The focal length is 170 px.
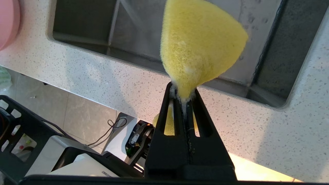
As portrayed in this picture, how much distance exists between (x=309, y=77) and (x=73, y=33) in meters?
0.52

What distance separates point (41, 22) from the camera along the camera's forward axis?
1.221 feet

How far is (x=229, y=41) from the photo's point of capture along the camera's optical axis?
0.327 ft

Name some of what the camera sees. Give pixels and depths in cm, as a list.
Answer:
- yellow sponge (199,44): 9.4 cm

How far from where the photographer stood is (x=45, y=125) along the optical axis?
0.44 m

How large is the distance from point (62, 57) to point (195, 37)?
0.38 metres

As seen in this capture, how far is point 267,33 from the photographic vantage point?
448mm

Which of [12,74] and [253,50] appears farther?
[12,74]

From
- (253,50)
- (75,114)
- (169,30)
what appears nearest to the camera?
(169,30)

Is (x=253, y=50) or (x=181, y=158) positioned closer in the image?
(x=181, y=158)

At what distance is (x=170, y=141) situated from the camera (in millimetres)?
80

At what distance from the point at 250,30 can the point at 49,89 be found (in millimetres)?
1754

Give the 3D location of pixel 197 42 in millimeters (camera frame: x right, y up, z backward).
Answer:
(19, 29, -94)

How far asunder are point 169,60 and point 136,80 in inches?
9.40

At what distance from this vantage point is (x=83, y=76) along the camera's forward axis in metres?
0.36

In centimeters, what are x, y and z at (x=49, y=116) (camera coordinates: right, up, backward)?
(-111.4, -21.4, -159.2)

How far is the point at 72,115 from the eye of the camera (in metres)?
1.52

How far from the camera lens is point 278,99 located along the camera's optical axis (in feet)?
1.00
